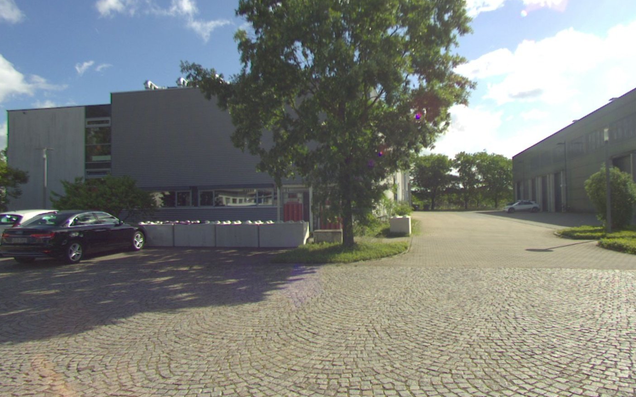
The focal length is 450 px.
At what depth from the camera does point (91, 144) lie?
102ft

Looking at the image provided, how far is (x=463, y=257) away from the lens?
40.2 ft

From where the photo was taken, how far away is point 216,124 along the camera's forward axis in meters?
28.2

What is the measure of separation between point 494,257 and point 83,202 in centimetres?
1953

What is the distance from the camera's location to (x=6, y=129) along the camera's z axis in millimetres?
31669

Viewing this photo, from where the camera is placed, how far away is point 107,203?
23.3 m

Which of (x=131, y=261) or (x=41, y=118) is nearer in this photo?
(x=131, y=261)

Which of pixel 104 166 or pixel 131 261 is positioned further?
pixel 104 166

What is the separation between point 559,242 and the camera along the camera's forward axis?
1590cm

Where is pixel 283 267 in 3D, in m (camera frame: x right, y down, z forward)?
(-0.86, 1.66, 11.38)

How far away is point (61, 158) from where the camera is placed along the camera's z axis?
30.8 metres

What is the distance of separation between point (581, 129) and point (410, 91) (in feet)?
145

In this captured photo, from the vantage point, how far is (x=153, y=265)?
1251 cm

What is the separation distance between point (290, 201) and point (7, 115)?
23.7m

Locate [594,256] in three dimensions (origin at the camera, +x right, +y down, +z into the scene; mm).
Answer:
(7307, 1489, 11753)

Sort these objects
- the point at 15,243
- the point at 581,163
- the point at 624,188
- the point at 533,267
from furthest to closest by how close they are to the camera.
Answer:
1. the point at 581,163
2. the point at 624,188
3. the point at 15,243
4. the point at 533,267

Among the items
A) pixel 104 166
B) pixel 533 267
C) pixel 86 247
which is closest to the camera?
pixel 533 267

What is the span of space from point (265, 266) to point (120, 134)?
869 inches

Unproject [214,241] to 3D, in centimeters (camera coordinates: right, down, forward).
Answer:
(-364, 146, 1620)

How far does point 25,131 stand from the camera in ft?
103

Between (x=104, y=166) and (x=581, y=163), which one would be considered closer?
(x=104, y=166)

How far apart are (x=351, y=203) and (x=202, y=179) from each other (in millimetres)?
16237

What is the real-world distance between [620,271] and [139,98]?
2804 cm
